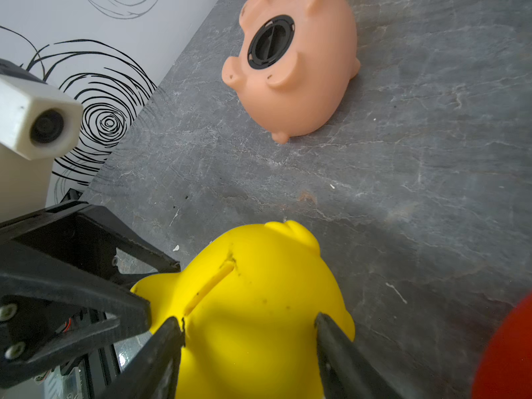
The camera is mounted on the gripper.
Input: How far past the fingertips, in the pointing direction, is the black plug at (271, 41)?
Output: 154 mm
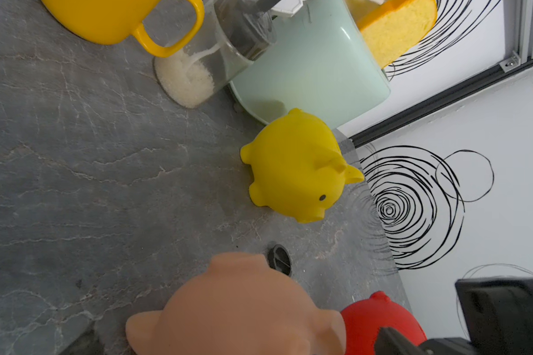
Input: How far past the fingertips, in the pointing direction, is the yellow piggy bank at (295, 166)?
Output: 217 mm
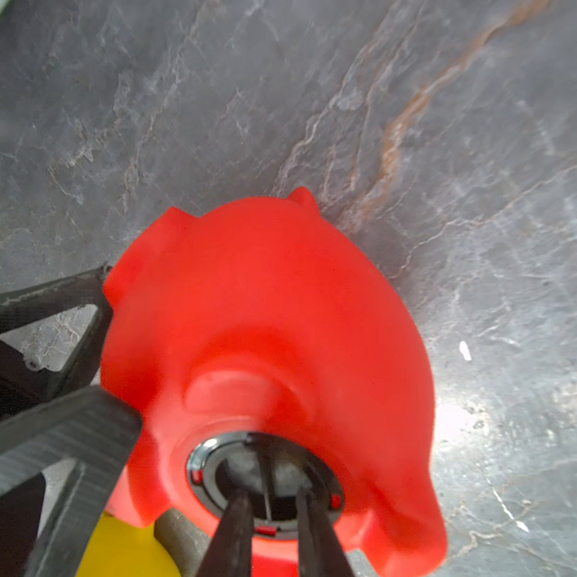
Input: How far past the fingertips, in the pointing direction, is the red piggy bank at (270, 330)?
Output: 11 mm
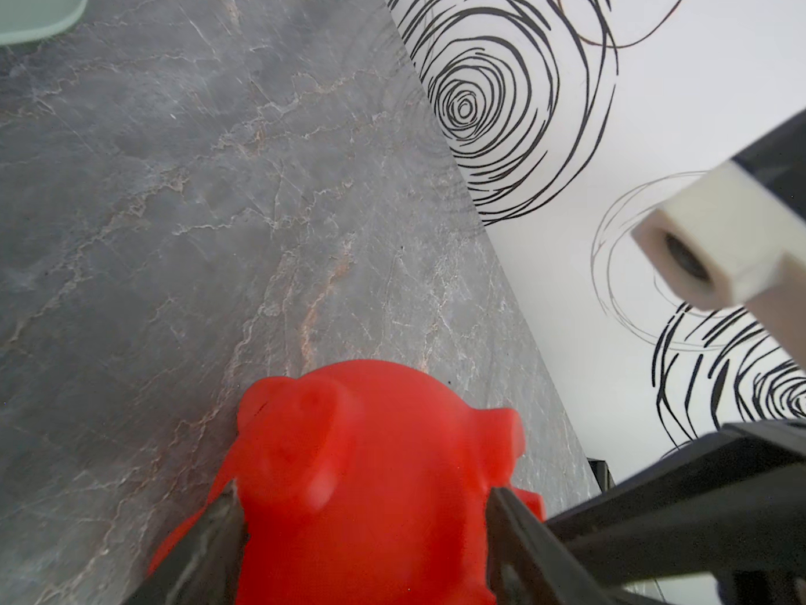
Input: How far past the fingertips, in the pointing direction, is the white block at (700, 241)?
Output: 32 mm
